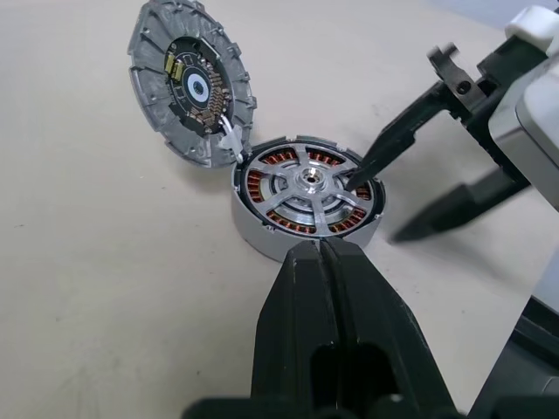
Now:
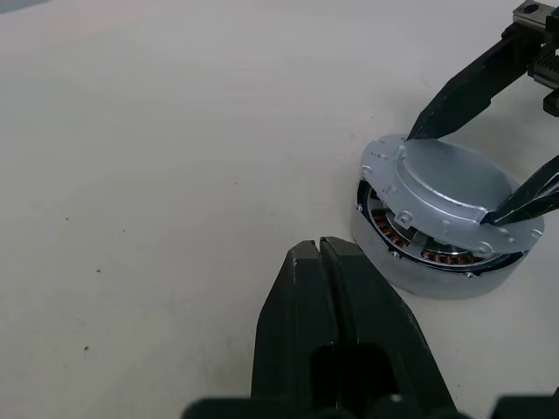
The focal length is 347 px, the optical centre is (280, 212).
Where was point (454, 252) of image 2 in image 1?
hidden
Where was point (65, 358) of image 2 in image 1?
out of view
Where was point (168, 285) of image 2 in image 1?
[69, 284]
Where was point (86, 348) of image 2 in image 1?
out of view
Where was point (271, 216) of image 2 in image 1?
[200, 221]
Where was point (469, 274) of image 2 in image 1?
hidden
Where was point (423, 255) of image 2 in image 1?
hidden
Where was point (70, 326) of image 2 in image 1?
out of view
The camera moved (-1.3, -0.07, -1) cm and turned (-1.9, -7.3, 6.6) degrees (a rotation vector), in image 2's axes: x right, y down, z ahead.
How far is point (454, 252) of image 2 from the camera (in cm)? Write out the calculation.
Same point in image 1: hidden, so can't triangulate
Estimated depth ≈ 15.4 cm
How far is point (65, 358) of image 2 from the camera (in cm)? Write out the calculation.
Same point in image 1: out of view, so can't triangulate
Estimated depth ≈ 14.8 cm
